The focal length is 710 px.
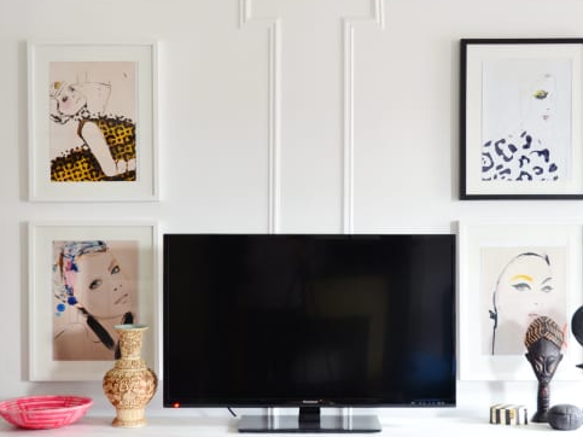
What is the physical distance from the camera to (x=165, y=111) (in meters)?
2.63

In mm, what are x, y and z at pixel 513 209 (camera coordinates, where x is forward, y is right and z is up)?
(2611, 820, 33)

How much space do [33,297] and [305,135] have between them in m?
1.16

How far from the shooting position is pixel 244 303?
244 centimetres

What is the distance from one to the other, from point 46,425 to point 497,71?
2.00 meters

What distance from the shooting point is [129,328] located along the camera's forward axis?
7.89 ft

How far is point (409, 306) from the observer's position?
2.44 meters

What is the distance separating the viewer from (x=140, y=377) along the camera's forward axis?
2391 mm

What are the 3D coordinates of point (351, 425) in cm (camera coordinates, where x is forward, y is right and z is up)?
(241, 21, -71)

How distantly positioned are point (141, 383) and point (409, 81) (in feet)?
4.71

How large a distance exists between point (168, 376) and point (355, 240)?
31.2 inches

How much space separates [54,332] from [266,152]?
1.02 metres

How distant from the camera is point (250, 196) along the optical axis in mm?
2615

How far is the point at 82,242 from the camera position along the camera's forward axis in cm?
260

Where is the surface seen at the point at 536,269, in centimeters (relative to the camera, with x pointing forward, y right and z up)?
(259, 90, -19)

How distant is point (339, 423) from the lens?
2.45 metres

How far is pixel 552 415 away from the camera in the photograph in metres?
2.35

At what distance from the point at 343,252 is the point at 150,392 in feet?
2.67
